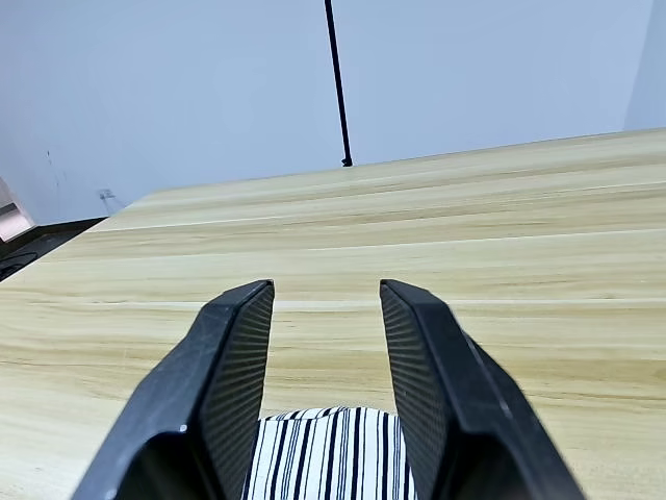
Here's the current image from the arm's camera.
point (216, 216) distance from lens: 706 mm
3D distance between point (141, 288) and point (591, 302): 587 mm
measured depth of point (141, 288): 497 mm
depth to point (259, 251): 528 mm
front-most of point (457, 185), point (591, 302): point (591, 302)
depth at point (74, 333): 424 mm
